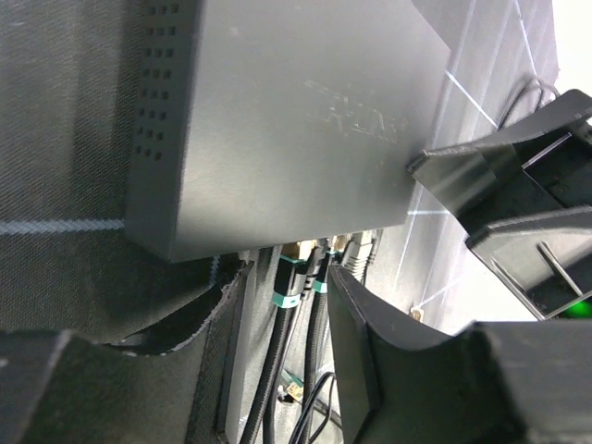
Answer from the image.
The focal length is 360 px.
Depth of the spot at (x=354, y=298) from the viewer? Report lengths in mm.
101
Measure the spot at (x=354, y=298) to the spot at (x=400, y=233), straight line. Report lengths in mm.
197
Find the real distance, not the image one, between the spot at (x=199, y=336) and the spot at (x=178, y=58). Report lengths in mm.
62
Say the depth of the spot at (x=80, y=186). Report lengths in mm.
93
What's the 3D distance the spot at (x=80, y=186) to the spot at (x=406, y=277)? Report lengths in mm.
294
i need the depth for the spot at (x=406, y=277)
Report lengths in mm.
334
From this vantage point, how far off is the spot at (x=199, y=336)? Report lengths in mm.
74
